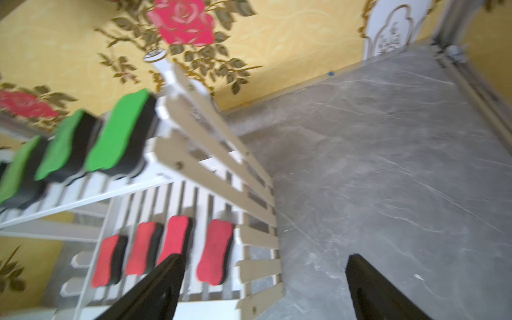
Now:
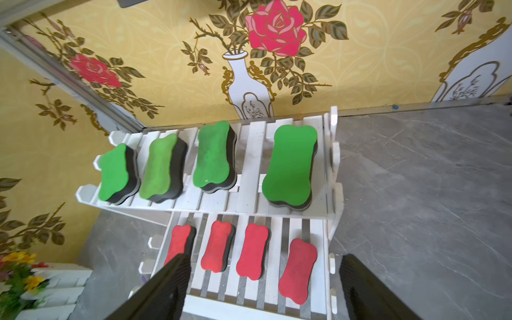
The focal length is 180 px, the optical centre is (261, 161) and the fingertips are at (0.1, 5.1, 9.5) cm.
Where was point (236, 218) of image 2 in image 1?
[165, 216]
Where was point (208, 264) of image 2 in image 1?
[132, 268]
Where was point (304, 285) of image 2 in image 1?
[219, 264]
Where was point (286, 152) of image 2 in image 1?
[119, 121]
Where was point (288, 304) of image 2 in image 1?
[211, 289]
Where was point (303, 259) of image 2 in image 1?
[219, 238]
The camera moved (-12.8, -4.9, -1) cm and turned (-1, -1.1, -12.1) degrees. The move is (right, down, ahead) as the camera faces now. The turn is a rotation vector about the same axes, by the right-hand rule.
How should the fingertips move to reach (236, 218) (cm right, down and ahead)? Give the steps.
Match in image 1: (165, 216)
Lens distortion: small
With the camera's turn undone = (165, 216) rotated by (1, 1.1, 12.1) degrees = (161, 191)
Shift in x = 161 − 236 = -75 px
Pixels from centre = 161 − 261 = -100 px
Depth = (focal length × move right − pixels from centre × move ahead) ÷ shift = (180 × (-12.8) − (-100) × (-1)) ÷ (-75) = (-2304 − 100) ÷ (-75) = -2404 ÷ (-75) = 32.1 cm
Right of the camera ≈ -4.4 cm
Down from the camera ≈ 9.5 cm
From the fingertips = (right, down, depth) − fingertips = (-4.4, 9.5, 32.1) − (0.1, 5.1, 9.5) = (-4.5, 4.4, 22.6) cm
Between the fingers? no
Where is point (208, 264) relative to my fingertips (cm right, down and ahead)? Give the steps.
Match in image 1: (132, 268)
Lens distortion: small
With the camera's turn undone = (132, 268) rotated by (1, 1.1, 12.1) degrees = (120, 234)
Shift in x = 120 − 208 = -88 px
Pixels from centre = 120 − 261 = -141 px
Depth = (focal length × move right − pixels from centre × move ahead) ÷ shift = (180 × (-12.8) − (-141) × (-1)) ÷ (-88) = (-2304 − 141) ÷ (-88) = -2445 ÷ (-88) = 27.8 cm
Right of the camera ≈ -8.2 cm
Down from the camera ≈ 14.9 cm
From the fingertips = (right, down, depth) − fingertips = (-8.2, 14.9, 27.8) − (0.1, 5.1, 9.5) = (-8.3, 9.8, 18.3) cm
Between the fingers? no
